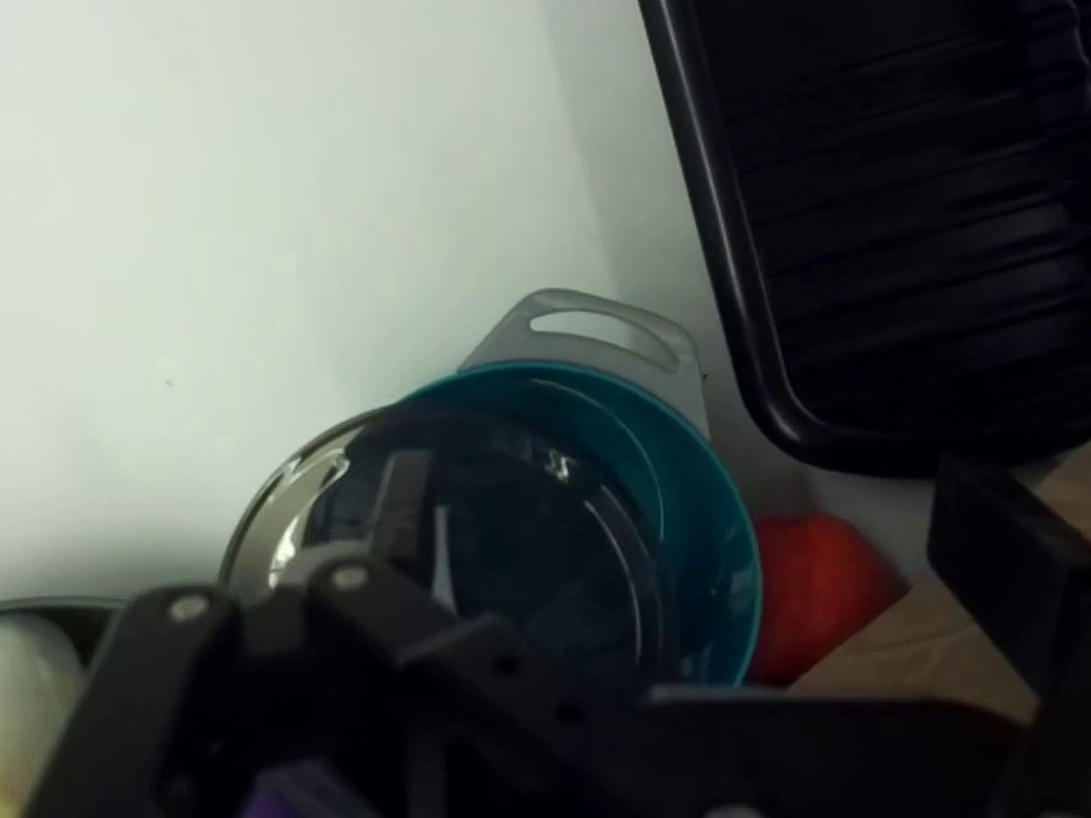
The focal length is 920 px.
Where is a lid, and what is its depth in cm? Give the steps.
Position in the image: (493, 514)
Endpoints: (266, 484), (658, 571)
Size in the image = sqrt((658 - 266)**2 + (571 - 484)**2) = 402 px
Physical size ~ 9.6 cm
Distance = focal length * physical size / size in the image = 920 * 9.6 / 402 = 22.0 cm
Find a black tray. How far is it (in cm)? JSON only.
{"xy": [930, 73], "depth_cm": 29.6}
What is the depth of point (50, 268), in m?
0.31
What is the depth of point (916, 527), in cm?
30.5
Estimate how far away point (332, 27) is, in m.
0.30
